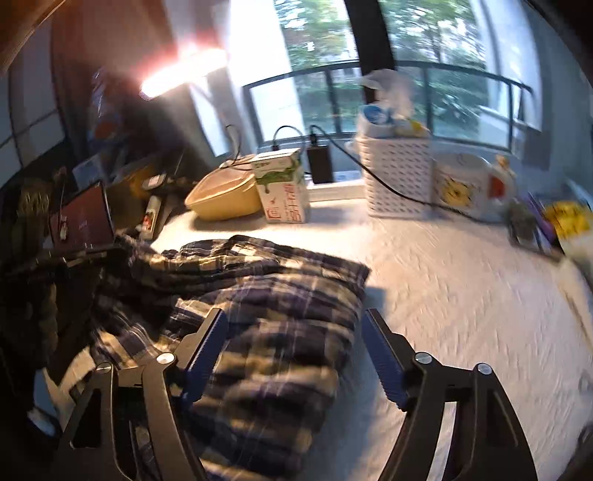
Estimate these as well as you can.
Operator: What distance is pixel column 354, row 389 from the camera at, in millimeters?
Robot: Approx. 145 mm
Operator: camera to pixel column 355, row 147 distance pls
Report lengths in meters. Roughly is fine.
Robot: Approx. 0.27 m
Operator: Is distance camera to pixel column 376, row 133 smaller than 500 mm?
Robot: Yes
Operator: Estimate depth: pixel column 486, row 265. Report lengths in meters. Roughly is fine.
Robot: Approx. 0.19 m
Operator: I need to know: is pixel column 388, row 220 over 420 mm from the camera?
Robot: No
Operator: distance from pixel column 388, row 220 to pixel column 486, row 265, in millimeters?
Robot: Approx. 150 mm
